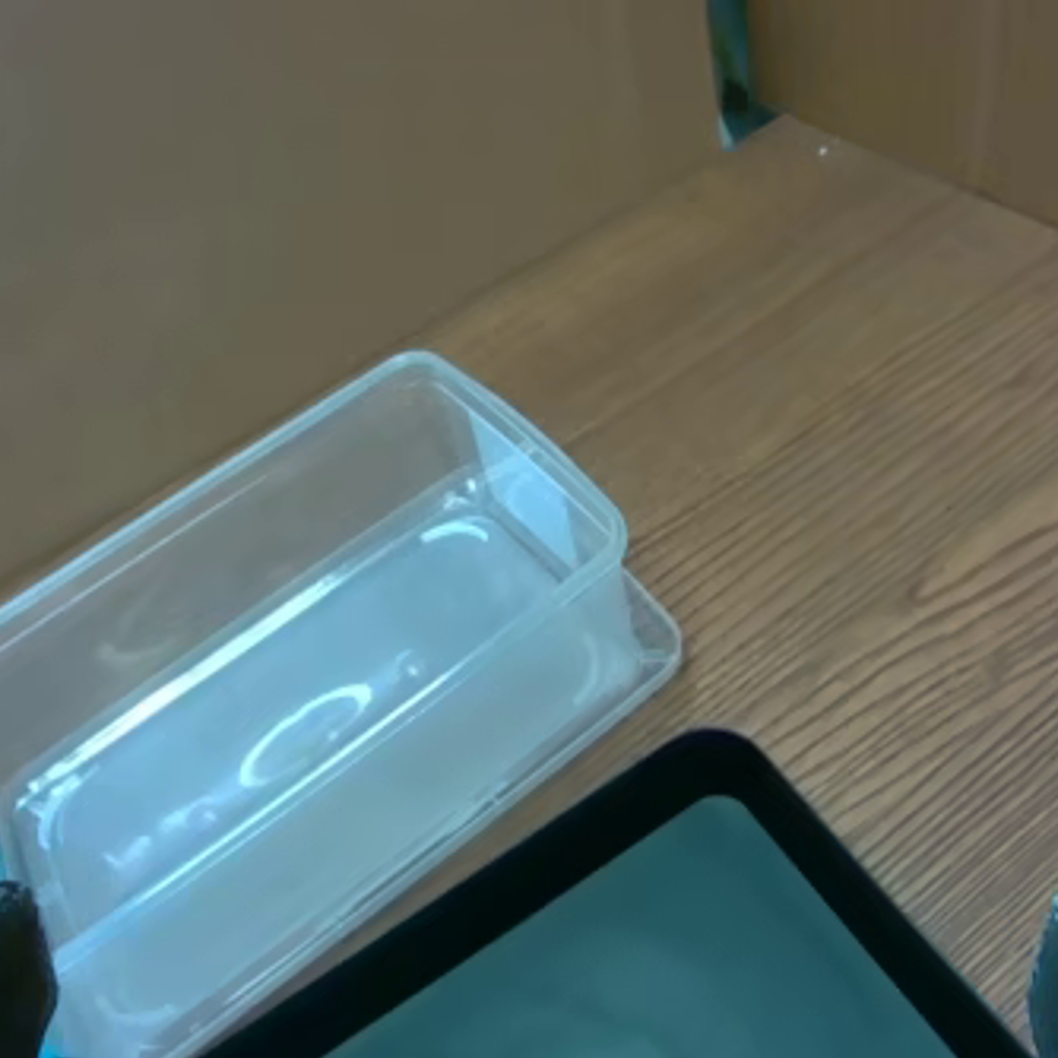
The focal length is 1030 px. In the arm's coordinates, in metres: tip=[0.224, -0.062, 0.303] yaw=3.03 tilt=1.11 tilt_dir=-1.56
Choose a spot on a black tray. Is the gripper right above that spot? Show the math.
Black tray: pixel (638, 983)
Going straight down, the gripper lands: below the picture
Error right in the picture ≈ -0.037 m
Error up in the picture ≈ 0.087 m
Picture right, in the arm's axes = (cos(yaw), sin(yaw)) = (cos(3.03), sin(3.03)) = (-0.994, 0.111)
Picture up, in the arm's axes = (-sin(yaw), cos(yaw)) = (-0.111, -0.994)
Move = error right × picture right + error up × picture up = -0.037 × (-0.994, 0.111) + 0.087 × (-0.111, -0.994) = (0.027, -0.091) m
Target = tip + move = (0.224, -0.062) + (0.027, -0.091) = (0.251, -0.153) m
Distance to move = √(0.027² + (-0.091)²) = 0.095 m
Lined up (within 0.02 m)? 0.095 ≥ 0.02, so no
